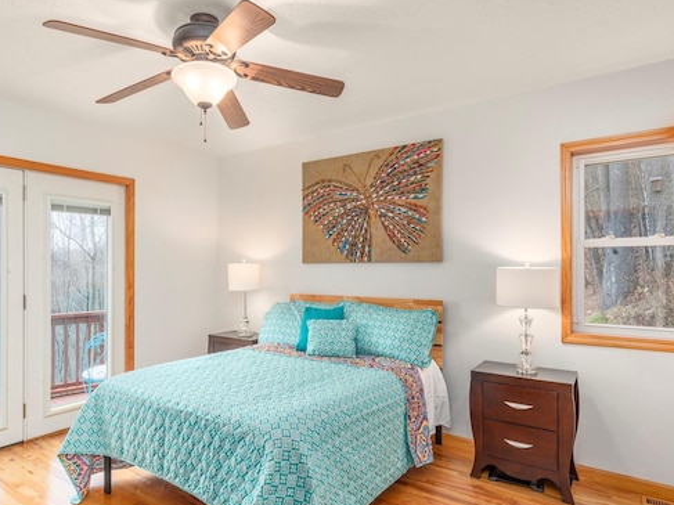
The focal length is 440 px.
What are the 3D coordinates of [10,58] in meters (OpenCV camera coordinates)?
(-1.90, -1.12, 2.47)

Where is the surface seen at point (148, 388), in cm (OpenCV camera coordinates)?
(-104, 75, 233)

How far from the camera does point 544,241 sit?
10.2 ft

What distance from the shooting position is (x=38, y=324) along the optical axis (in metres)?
3.24

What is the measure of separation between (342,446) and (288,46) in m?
2.08

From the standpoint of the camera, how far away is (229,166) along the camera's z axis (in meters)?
4.74

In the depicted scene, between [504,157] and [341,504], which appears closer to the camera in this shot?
[341,504]

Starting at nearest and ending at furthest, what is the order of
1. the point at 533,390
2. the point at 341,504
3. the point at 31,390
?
the point at 341,504
the point at 533,390
the point at 31,390

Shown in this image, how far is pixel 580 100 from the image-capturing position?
3.05 meters

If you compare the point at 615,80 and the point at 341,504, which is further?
the point at 615,80

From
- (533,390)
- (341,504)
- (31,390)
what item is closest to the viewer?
(341,504)

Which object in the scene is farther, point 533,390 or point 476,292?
point 476,292

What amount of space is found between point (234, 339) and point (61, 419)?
5.07ft

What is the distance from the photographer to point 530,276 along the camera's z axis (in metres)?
2.77

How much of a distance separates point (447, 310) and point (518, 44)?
1.79 meters

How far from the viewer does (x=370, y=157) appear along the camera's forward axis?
12.5ft

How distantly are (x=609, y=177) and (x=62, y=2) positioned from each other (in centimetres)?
324

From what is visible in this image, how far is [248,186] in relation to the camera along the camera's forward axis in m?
4.58

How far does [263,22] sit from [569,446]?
105 inches

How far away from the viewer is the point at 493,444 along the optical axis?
279cm

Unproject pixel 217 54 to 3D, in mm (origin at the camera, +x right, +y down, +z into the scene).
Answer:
(-532, -874, 1961)

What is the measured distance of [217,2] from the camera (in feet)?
6.67

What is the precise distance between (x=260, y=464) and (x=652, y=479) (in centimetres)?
240
